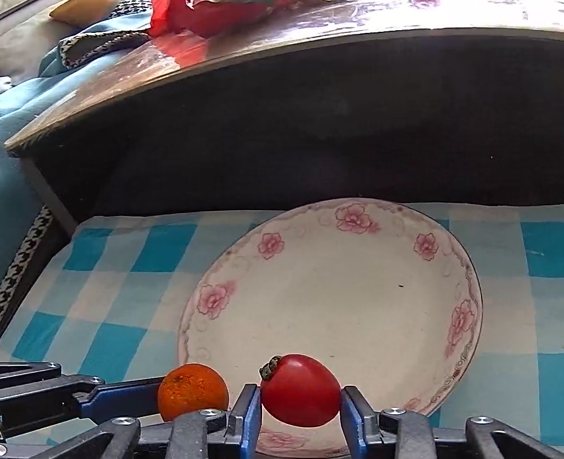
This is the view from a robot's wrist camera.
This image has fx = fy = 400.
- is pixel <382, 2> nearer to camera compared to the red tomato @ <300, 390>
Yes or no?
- No.
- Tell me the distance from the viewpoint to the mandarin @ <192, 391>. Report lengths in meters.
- Approximately 0.164 meters.
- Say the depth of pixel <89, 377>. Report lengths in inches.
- Approximately 6.4 inches.
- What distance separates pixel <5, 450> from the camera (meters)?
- Approximately 0.093 meters.
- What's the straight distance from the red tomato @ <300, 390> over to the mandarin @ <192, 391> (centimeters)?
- Approximately 6.4 centimeters.
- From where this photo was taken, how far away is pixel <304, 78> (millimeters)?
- Approximately 258 millimeters.
